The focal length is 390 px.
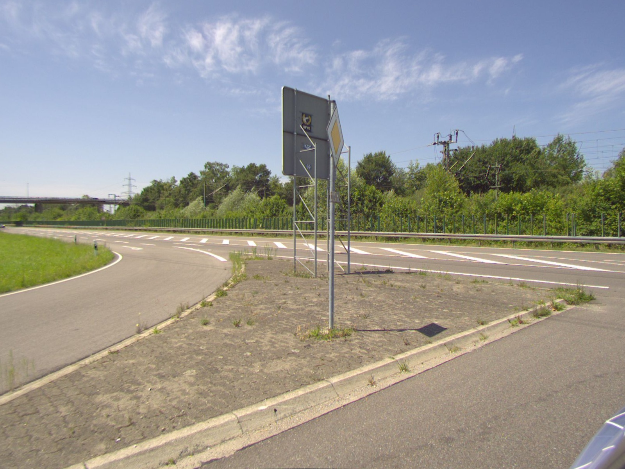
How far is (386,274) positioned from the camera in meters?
11.4

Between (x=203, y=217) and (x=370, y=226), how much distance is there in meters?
28.5

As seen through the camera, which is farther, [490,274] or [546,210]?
[546,210]

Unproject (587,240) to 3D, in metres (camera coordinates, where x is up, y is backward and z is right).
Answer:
(-0.29, -20.64, 14.49)

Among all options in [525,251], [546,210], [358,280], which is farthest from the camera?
[546,210]

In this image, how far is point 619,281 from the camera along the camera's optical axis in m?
10.9

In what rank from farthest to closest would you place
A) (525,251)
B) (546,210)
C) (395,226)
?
(395,226) → (546,210) → (525,251)

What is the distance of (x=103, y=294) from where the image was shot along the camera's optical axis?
350 inches

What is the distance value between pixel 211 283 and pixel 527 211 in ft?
74.6

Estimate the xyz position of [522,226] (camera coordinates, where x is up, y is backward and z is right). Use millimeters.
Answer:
(451, -23088, 12382)

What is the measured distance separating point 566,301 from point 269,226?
107 feet

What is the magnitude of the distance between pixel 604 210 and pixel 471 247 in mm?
7672

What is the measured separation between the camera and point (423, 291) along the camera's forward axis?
27.6 ft

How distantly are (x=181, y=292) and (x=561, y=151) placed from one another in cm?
6506

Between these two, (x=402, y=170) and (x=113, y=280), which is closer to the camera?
(x=113, y=280)

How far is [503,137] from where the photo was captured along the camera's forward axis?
5790cm

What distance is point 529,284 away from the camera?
10.00 m

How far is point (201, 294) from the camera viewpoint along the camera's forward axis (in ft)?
28.0

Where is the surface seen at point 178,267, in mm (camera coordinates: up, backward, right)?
(-1214, -14904, -5174)

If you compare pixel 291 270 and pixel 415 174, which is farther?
pixel 415 174

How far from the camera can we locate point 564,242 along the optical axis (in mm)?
23467

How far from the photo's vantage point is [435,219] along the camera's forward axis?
2908cm

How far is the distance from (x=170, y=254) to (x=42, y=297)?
42.4 ft
